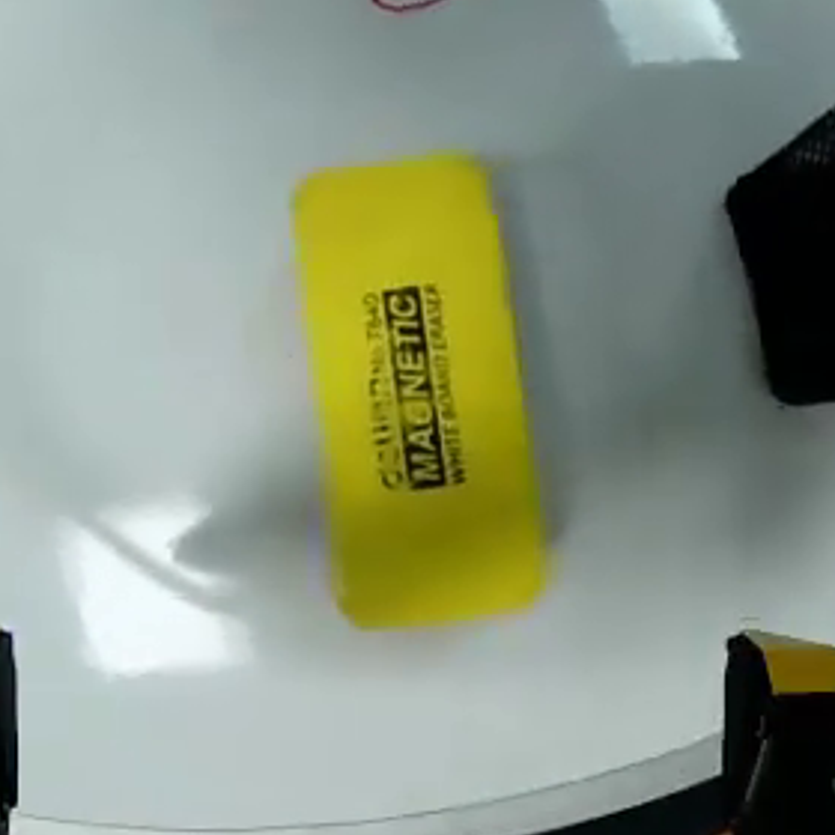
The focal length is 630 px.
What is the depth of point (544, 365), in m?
0.167
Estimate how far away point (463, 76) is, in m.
0.176
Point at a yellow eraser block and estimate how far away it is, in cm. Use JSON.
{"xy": [436, 538], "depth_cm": 13.9}
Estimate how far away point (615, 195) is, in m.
0.171
